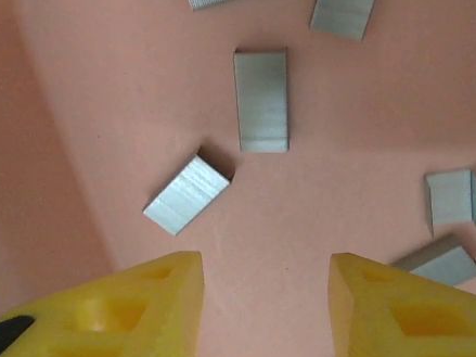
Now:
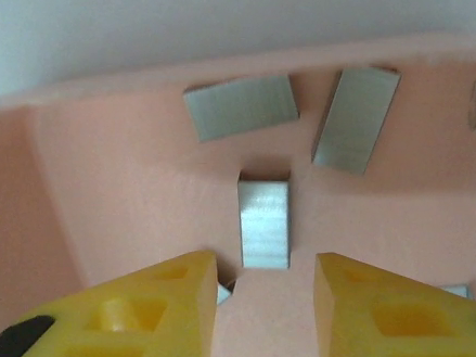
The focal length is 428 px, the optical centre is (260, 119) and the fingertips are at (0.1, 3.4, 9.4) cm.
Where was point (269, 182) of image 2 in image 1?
[266, 55]
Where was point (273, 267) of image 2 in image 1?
[272, 152]
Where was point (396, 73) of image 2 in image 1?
out of view
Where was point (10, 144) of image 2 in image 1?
out of view
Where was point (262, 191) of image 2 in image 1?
[260, 66]
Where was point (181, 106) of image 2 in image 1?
out of view
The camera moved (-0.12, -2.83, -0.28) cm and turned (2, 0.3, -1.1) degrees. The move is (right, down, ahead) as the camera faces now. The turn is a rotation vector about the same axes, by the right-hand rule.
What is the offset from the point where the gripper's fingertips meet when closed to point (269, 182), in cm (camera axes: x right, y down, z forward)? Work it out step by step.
In image 1: (266, 55)
Lens distortion: small
Without the rotation = (266, 55) rotated by (-2, -0.3, 1.1) degrees = (265, 70)
Shift in y = 70 - 182 = -112 px
Pixels from centre = 70 - 119 = -49 px
Depth = (focal length × move down - pixels from centre × move ahead) / shift = (428 × (-2.83) - (-49) × (-0.28)) / (-112) = (-1211.24 - 13.72) / (-112) = -1224.96 / (-112) = 10.9 cm
Right of the camera = (x - centre x) × depth / focal length = (269 - 260) × 10.9 / 428 = 0.2 cm
Down from the camera = (y - centre y) × depth / focal length = (182 - 119) × 10.9 / 428 = 1.6 cm
From the fingertips = (right, down, depth) - fingertips = (0.2, 1.6, 10.9) - (0.1, 3.4, 9.4) = (0.1, -1.8, 1.5) cm
Between the fingers? no
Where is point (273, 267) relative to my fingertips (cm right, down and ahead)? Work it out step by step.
In image 1: (272, 152)
Lens distortion: small
Without the rotation = (272, 152) rotated by (-2, -0.3, 1.1) degrees = (269, 167)
Shift in y = 167 - 267 = -100 px
Pixels from centre = 167 - 119 = 48 px
Depth = (focal length × move down - pixels from centre × move ahead) / shift = (428 × (-2.83) - 48 × (-0.28)) / (-100) = (-1211.24 - (-13.44)) / (-100) = -1197.8 / (-100) = 12.0 cm
Right of the camera = (x - centre x) × depth / focal length = (273 - 260) × 12.0 / 428 = 0.4 cm
Down from the camera = (y - centre y) × depth / focal length = (267 - 119) × 12.0 / 428 = 4.1 cm
From the fingertips = (right, down, depth) - fingertips = (0.4, 4.1, 12.0) - (0.1, 3.4, 9.4) = (0.3, 0.7, 2.6) cm
Between the fingers? no
